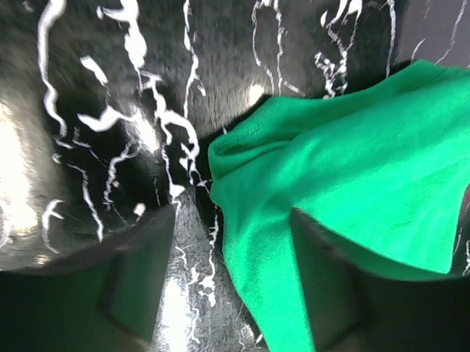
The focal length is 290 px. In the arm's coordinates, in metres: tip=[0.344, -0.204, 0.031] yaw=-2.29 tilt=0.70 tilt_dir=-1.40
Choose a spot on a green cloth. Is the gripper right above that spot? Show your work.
Green cloth: at (372, 159)
Spot straight below the gripper: (232, 215)
Error right in the picture ≈ 0.069 m
Error up in the picture ≈ 0.029 m
Picture right, in the arm's axes = (cos(yaw), sin(yaw)) = (cos(-2.29), sin(-2.29)) = (-0.659, -0.752)
Picture up, in the arm's axes = (-sin(yaw), cos(yaw)) = (0.752, -0.659)
Move = error right × picture right + error up × picture up = 0.069 × (-0.659, -0.752) + 0.029 × (0.752, -0.659) = (-0.024, -0.071) m
Goal = tip + move = (0.344, -0.204) + (-0.024, -0.071) = (0.320, -0.275) m
Length of the move = √((-0.024)² + (-0.071)²) = 0.075 m
Lined up (within 0.02 m)? 0.075 ≥ 0.02, so no
